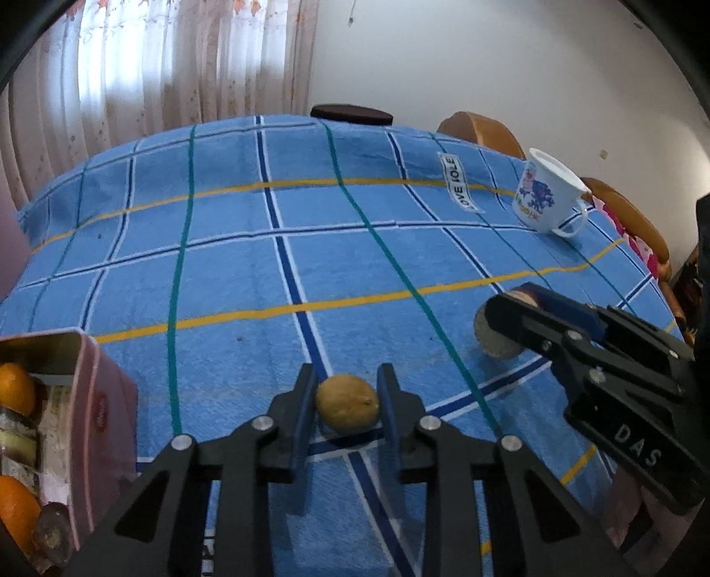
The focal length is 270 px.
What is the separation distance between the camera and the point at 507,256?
23.1 centimetres

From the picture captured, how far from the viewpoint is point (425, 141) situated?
0.292 m

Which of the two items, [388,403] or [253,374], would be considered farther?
[253,374]

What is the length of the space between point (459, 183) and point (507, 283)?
0.173 metres

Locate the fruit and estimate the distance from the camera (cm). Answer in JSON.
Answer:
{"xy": [347, 409], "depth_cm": 10.0}

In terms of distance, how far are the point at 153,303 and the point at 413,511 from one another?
18.6 centimetres

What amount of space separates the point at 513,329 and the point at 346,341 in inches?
3.39

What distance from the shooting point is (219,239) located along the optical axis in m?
0.189

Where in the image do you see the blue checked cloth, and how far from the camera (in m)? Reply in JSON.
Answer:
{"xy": [249, 266], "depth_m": 0.174}

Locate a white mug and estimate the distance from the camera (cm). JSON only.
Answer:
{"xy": [548, 199], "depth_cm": 25.9}

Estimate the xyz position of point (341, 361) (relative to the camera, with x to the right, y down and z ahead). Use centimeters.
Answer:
(-0.3, 3.0, 13.7)

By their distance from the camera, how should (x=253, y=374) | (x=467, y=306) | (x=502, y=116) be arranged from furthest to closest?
(x=502, y=116), (x=467, y=306), (x=253, y=374)

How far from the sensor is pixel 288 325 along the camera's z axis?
147 millimetres

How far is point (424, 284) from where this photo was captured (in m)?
0.186

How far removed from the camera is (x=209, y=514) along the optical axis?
0.252ft

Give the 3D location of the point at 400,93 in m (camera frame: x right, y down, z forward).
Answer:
(0.449, -1.757, 1.735)

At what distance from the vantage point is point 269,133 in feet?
0.796

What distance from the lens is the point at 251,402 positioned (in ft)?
0.380

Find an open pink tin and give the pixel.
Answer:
(104, 417)

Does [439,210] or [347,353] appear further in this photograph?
[439,210]

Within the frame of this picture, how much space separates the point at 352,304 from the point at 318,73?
2499 mm
